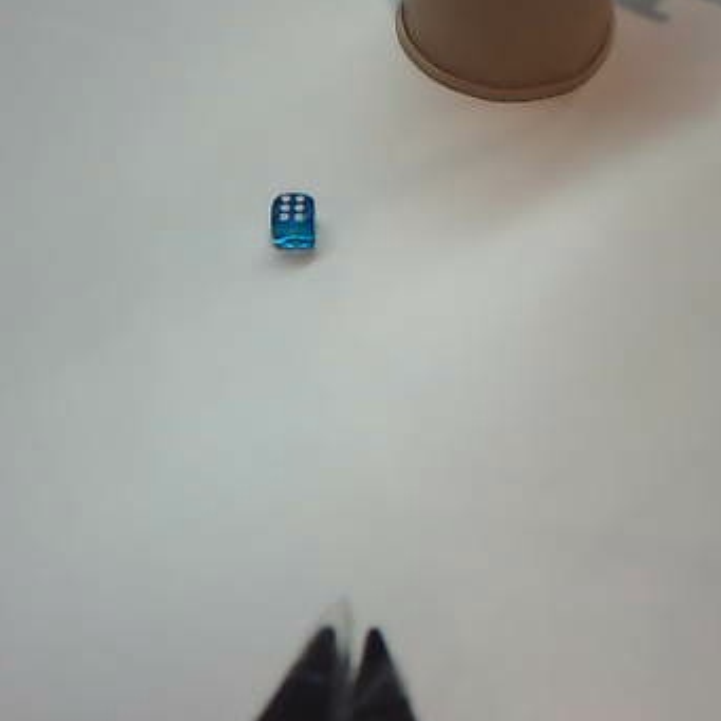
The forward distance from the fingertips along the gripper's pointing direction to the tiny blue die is 17.3 centimeters.
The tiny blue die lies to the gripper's left.
